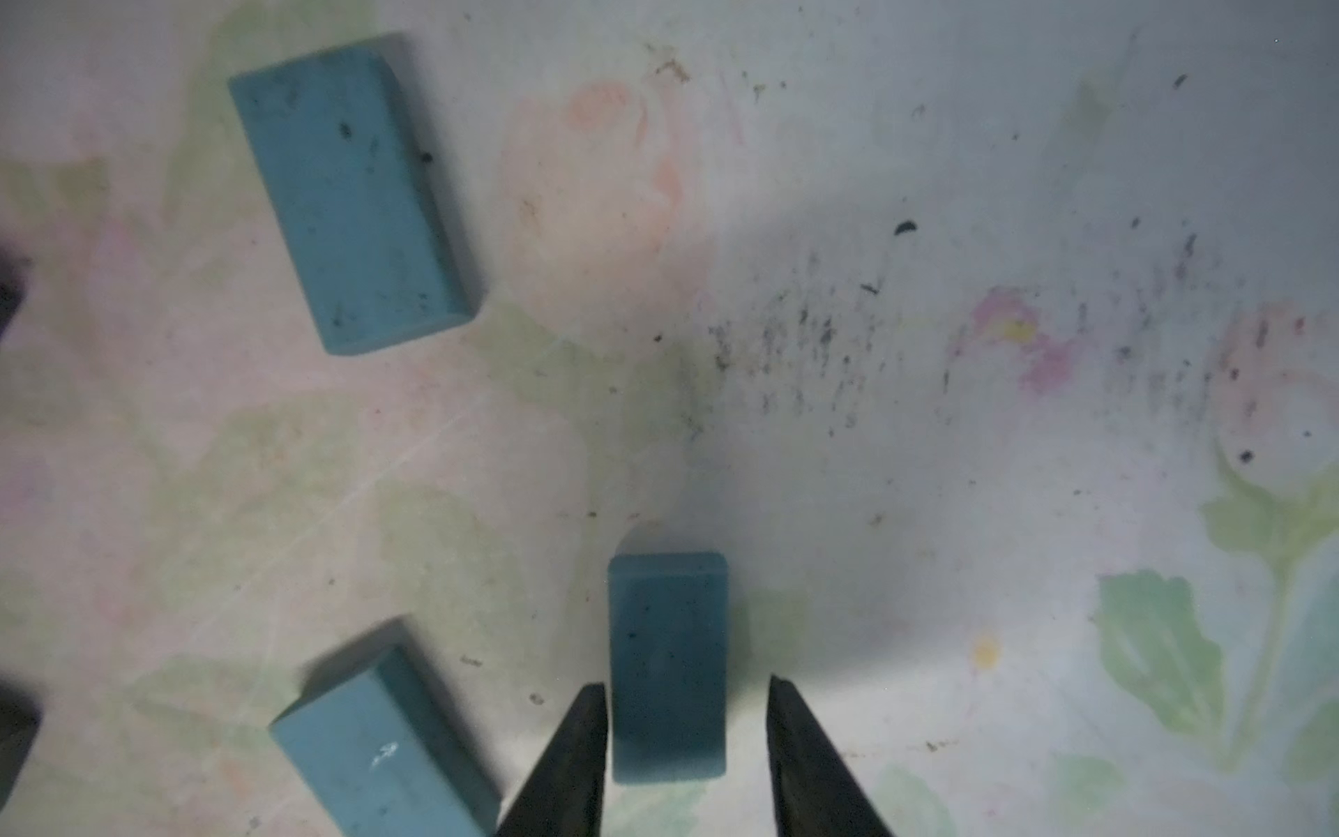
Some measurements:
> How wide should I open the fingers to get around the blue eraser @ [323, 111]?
2.6 cm
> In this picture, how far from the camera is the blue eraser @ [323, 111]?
8.0 cm
